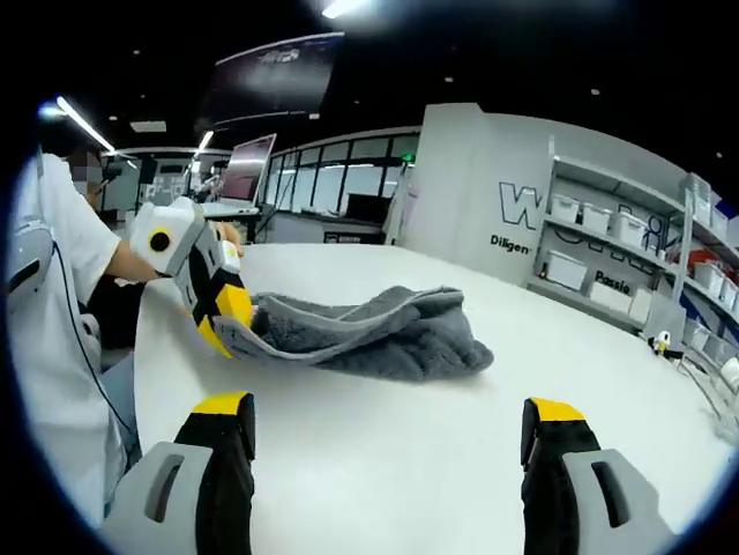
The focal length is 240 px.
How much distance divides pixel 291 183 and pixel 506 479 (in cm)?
671.4

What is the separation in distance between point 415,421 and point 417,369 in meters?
0.079

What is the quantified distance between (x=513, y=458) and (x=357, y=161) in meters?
4.957

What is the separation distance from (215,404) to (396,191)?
2917mm

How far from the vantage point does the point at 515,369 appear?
317 mm

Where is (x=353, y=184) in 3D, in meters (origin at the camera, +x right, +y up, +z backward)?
(-0.594, 2.019, -4.410)

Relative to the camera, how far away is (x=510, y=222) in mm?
2388

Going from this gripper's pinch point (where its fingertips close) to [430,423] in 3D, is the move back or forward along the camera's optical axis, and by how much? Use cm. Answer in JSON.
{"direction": "forward", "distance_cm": 7.5}

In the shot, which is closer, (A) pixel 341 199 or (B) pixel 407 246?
(B) pixel 407 246

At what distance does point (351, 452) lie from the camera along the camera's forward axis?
158 mm

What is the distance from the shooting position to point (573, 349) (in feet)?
1.355

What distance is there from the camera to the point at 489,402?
0.240m

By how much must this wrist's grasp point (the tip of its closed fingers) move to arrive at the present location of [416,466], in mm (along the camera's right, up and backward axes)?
(13, -83, -26)

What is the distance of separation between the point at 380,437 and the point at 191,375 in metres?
0.196

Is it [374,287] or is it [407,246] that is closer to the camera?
[374,287]

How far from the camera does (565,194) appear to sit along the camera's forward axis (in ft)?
6.280

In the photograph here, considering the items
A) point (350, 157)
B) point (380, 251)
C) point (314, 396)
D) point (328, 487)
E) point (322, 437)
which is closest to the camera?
point (328, 487)

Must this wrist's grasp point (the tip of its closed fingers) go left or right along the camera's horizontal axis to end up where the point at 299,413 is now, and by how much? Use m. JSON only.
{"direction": "left", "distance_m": 0.086}

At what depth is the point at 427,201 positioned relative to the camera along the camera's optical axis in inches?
110.15

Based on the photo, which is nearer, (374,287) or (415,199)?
(374,287)

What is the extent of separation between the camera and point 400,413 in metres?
0.212

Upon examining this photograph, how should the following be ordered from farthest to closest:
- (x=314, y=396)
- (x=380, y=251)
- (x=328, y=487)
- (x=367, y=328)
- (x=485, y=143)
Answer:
(x=485, y=143) → (x=380, y=251) → (x=367, y=328) → (x=314, y=396) → (x=328, y=487)

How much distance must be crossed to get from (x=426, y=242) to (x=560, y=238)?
158.2 cm

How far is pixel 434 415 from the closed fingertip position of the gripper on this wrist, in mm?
117

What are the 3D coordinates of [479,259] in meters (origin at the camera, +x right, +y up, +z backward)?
(1.098, 0.336, -2.663)

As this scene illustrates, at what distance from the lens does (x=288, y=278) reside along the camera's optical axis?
51.7cm

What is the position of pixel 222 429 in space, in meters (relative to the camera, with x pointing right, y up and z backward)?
(-0.057, -0.050, -0.061)
